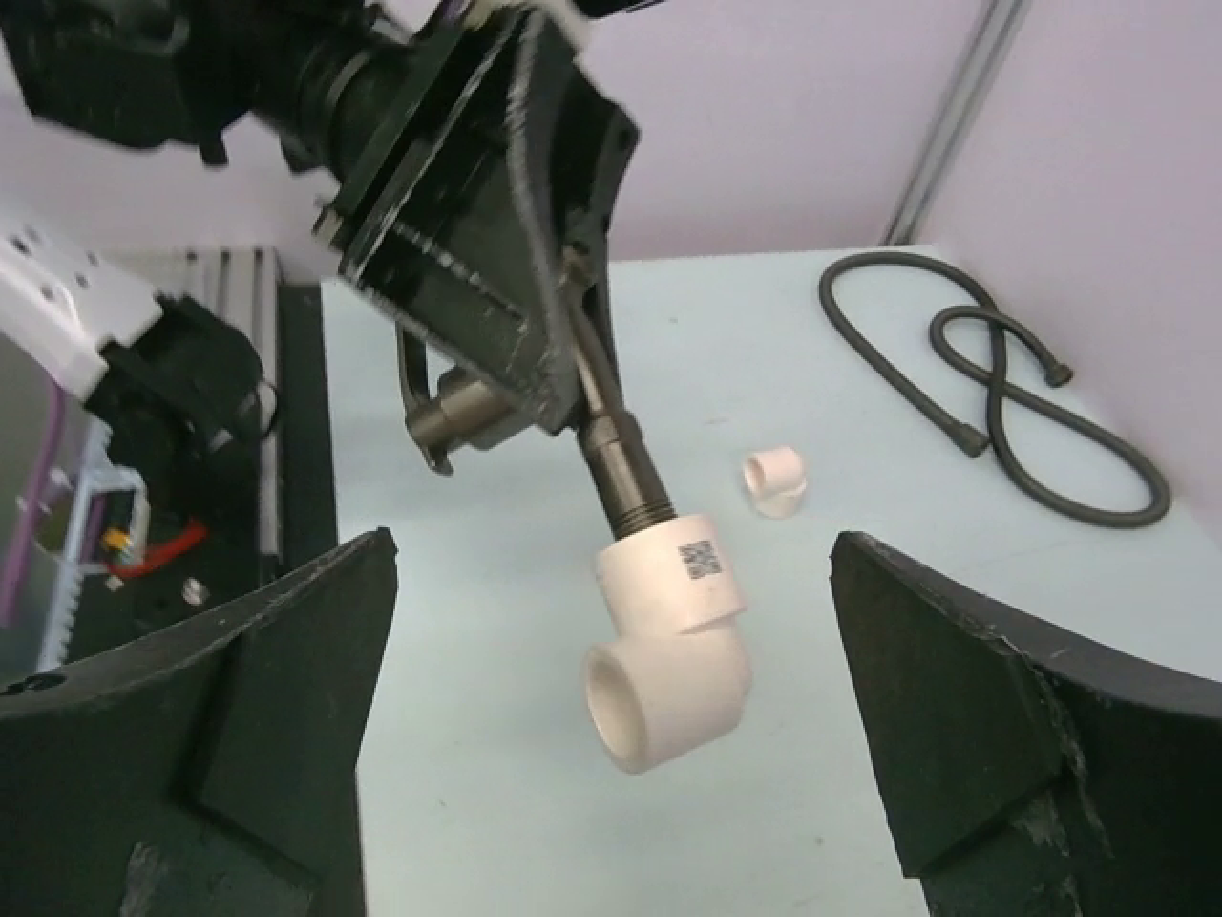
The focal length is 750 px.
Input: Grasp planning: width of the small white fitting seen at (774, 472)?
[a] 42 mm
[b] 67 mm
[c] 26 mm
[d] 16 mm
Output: a
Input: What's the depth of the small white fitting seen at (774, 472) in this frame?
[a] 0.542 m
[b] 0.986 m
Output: a
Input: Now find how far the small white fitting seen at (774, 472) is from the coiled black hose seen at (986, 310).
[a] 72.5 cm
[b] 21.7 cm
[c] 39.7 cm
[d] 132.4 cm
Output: c
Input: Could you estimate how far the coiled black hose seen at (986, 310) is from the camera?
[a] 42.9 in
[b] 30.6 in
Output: b
